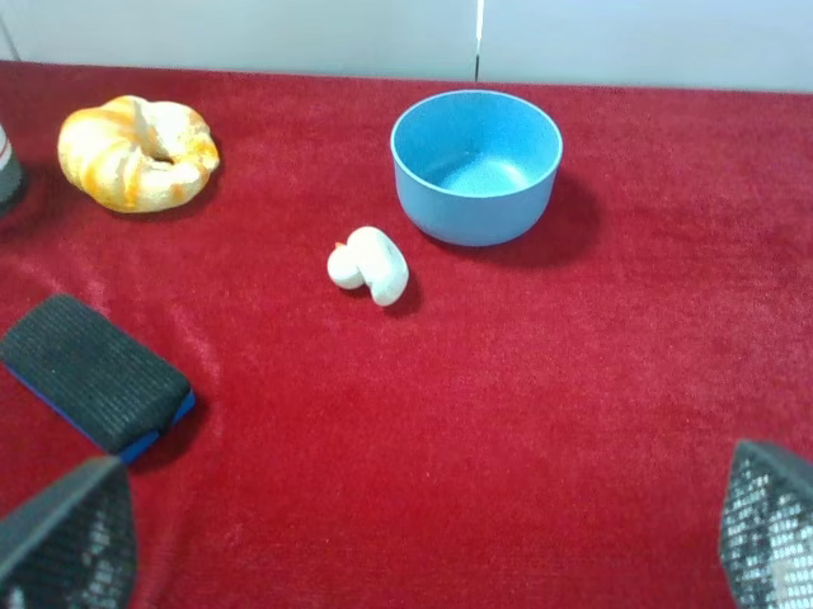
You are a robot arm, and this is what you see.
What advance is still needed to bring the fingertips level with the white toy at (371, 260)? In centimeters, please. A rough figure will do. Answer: 35 cm.
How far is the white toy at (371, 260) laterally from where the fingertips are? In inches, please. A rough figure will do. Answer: 1 in to the left.
